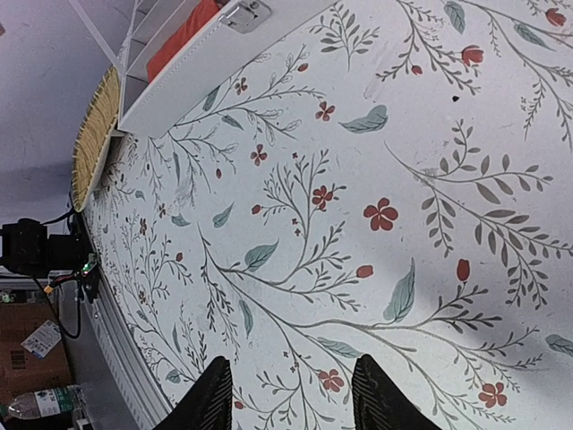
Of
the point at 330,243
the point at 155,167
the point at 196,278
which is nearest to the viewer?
the point at 330,243

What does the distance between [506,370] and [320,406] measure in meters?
0.107

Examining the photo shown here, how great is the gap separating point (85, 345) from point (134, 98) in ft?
1.604

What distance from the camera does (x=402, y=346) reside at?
13.2 cm

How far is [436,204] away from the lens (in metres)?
0.128

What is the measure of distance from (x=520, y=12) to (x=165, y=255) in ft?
1.049

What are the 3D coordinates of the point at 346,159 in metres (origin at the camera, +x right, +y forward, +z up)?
(0.031, 0.159, 0.028)

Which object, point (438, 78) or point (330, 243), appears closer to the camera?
point (438, 78)

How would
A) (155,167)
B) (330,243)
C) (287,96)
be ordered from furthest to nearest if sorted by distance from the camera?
(155,167), (287,96), (330,243)

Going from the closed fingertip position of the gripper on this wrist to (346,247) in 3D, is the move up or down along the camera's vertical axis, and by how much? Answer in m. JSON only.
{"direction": "up", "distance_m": 0.034}

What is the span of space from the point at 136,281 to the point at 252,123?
22.8 cm

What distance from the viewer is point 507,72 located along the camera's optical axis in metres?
0.106

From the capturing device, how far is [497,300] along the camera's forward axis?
107mm

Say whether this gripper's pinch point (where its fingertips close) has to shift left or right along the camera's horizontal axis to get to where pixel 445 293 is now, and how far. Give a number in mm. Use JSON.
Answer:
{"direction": "right", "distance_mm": 70}

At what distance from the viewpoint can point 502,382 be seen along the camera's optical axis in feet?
0.323

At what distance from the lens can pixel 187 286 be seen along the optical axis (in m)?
0.243

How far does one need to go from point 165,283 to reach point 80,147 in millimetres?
356

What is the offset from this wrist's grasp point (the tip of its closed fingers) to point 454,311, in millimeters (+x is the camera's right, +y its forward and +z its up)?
(73, 25, 8)

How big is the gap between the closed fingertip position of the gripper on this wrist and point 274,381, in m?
0.104

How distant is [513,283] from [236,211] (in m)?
0.171

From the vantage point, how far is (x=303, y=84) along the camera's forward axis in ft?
0.588

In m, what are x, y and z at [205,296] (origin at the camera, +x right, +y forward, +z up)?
(-0.064, 0.227, -0.065)

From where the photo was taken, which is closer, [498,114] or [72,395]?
[498,114]

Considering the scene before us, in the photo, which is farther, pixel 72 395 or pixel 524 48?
pixel 72 395

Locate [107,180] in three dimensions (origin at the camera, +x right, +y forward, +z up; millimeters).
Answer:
(-265, 395, 48)

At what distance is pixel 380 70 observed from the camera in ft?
0.483

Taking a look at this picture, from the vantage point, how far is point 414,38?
13.5cm
